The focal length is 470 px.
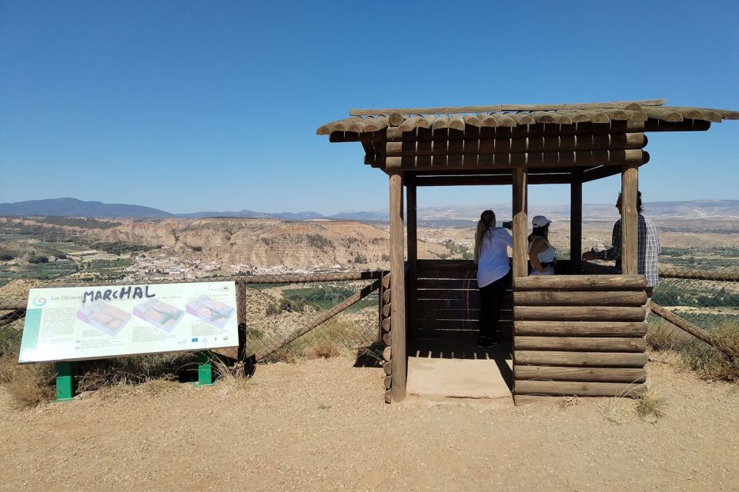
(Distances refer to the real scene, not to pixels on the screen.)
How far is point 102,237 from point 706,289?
62.8 metres

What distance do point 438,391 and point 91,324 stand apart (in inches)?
153

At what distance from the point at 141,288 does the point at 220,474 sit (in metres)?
2.69

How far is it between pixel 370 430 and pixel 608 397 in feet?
7.89

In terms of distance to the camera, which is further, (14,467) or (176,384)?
(176,384)

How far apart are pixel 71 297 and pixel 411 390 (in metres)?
3.93

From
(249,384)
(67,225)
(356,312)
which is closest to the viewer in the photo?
(249,384)

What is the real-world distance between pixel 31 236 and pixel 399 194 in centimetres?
7063

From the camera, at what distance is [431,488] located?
11.3 ft

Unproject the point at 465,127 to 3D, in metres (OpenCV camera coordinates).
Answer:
(0.92, -1.13, 4.55)

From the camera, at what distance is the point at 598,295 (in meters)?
4.70

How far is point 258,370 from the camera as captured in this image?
610cm

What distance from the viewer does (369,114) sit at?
500 cm

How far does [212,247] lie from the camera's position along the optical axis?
45.3 meters

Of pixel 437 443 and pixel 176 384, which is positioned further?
pixel 176 384

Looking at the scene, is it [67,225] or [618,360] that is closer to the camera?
[618,360]

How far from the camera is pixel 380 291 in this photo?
6113mm

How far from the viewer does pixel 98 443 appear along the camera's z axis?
4230mm

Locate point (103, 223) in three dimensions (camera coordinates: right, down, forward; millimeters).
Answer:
(-43441, -3709, 77500)

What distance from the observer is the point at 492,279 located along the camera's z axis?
5.70 m

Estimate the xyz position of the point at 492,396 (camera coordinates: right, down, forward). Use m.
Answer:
(1.27, 1.56, 4.91)

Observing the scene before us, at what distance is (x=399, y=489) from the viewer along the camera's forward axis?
11.3 feet

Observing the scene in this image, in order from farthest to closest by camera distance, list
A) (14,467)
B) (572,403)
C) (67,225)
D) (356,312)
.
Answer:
(67,225), (356,312), (572,403), (14,467)
